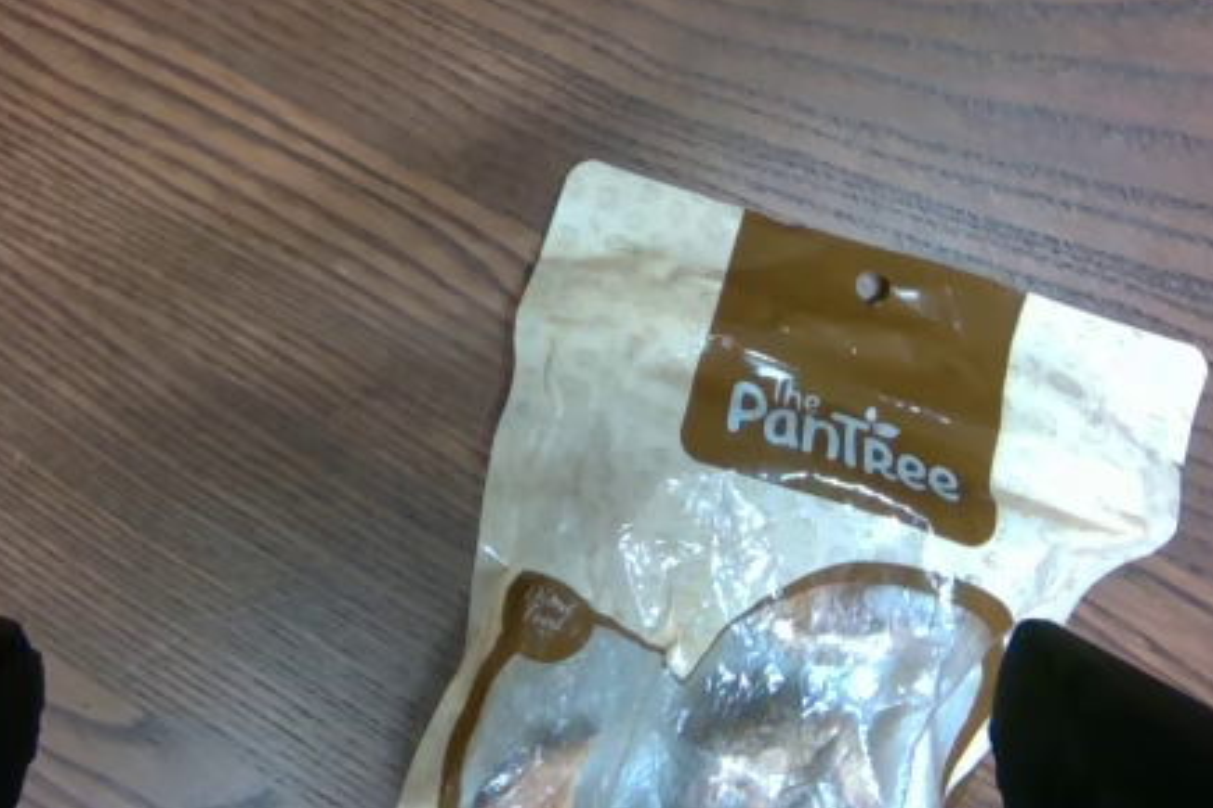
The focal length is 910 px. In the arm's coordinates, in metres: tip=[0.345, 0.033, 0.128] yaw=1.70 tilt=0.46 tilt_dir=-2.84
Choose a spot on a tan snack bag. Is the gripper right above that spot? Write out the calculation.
Tan snack bag: pixel (843, 449)
Spot straight below the gripper: (539, 495)
Offset right in the picture: about 0.067 m
Offset up in the picture: about 0.013 m
Picture right, in the arm's axes = (cos(yaw), sin(yaw)) = (cos(1.70), sin(1.70)) = (-0.129, 0.992)
Picture up, in the arm's axes = (-sin(yaw), cos(yaw)) = (-0.992, -0.129)
Move = offset right * picture right + offset up * picture up = 0.067 * (-0.129, 0.992) + 0.013 * (-0.992, -0.129) = (-0.022, 0.065) m
Target = tip + move = (0.345, 0.033) + (-0.022, 0.065) = (0.323, 0.098) m
Length of the move = sqrt((-0.022)^2 + 0.065^2) = 0.069 m
Lined up (within 0.02 m)? 0.069 >= 0.02, so no
